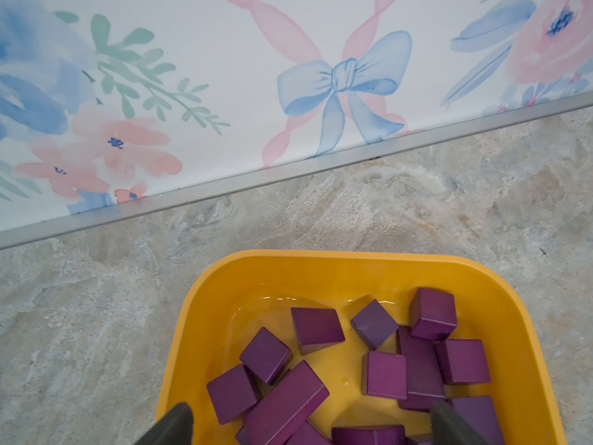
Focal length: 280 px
<question>how far is the storage bin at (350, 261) away from the gripper tips
Answer in inches. Just the number.</question>
<answer>5.1</answer>
<question>State whether the dozen purple bricks appears left or right of the gripper.</question>
<answer>right</answer>
<question>How much approach distance remains between the fingertips and the dozen purple bricks, in inches? Just the number.</question>
<answer>4.6</answer>
